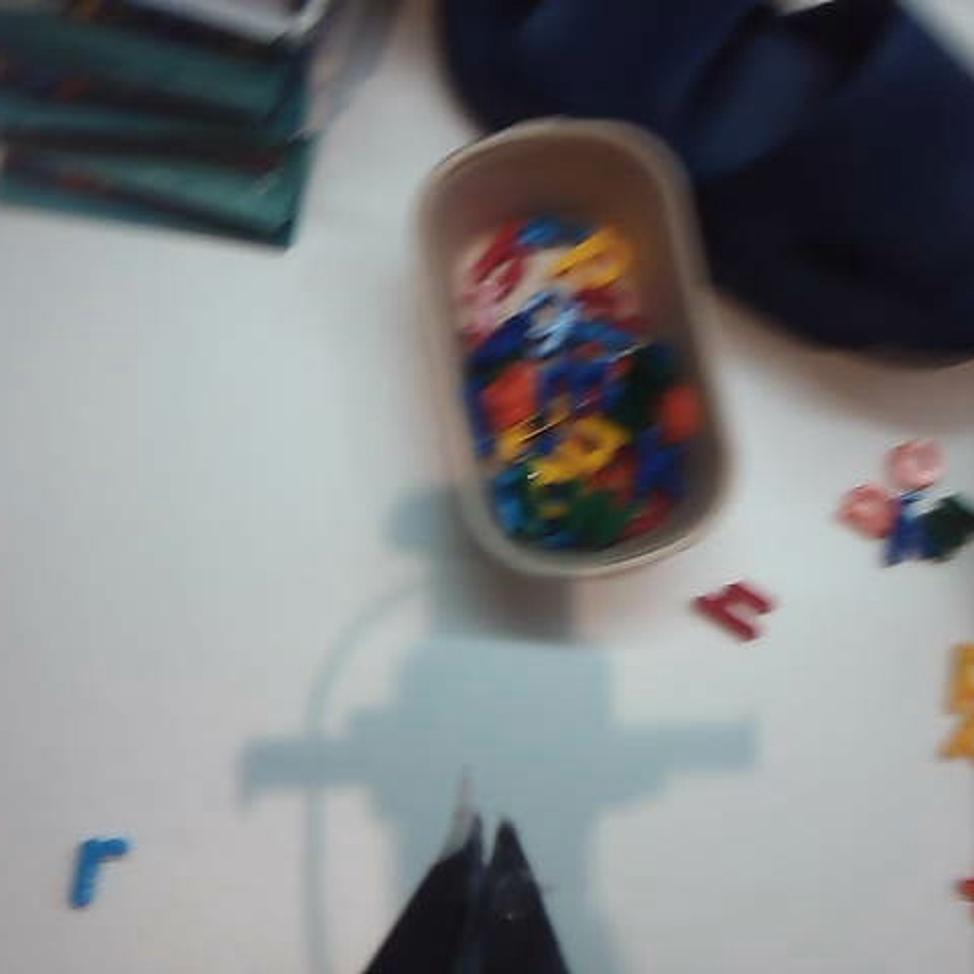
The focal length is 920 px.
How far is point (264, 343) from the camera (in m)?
0.414
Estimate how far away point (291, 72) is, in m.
0.408
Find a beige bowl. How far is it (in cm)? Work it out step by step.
Pixel: (703, 437)
Edge pixels: (531, 122), (604, 575)
Size in the image = sqrt((604 - 531)^2 + (575 - 122)^2) = 459 px
True size: about 19.5 cm
Distance from the camera = focal length * true size / size in the image = 920 * 19.5 / 459 = 39.1 cm
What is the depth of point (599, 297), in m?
0.430
